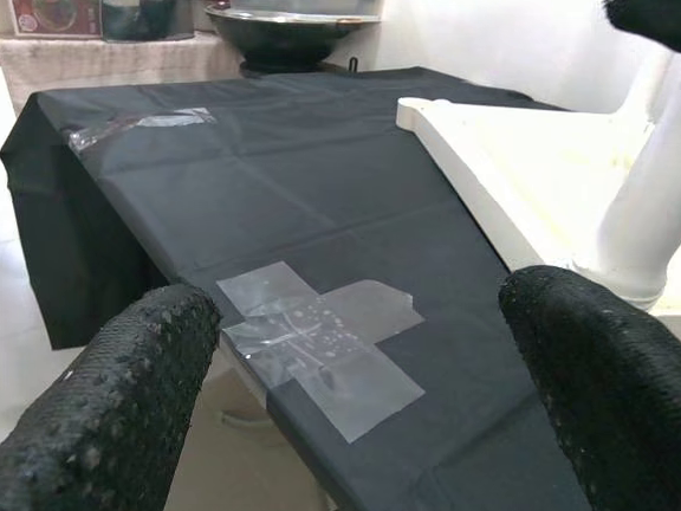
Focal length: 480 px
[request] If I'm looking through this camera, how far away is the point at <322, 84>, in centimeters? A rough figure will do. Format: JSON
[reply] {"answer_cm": 89}
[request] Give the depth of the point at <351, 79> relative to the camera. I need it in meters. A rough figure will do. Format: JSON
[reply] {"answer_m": 0.98}
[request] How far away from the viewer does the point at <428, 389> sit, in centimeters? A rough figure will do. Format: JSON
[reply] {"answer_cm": 27}
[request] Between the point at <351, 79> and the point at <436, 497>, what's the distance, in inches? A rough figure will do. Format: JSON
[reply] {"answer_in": 35}
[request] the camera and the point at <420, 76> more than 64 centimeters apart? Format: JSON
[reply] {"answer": true}
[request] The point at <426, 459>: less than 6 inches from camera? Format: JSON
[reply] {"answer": false}
